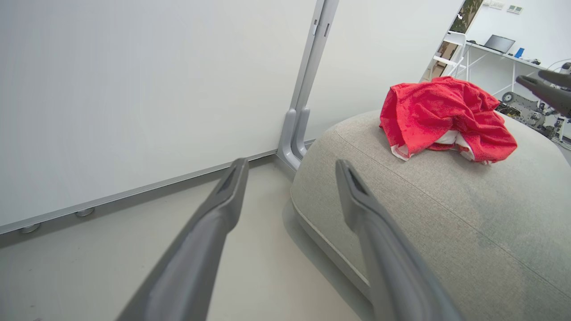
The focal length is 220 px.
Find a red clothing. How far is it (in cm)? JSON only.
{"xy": [446, 115], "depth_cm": 37.8}
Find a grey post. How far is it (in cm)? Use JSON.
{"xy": [308, 89], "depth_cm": 73.3}
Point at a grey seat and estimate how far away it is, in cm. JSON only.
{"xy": [446, 213], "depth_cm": 32.9}
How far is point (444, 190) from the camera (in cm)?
34.8
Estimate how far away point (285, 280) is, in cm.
51.5
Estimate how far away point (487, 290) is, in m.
0.287
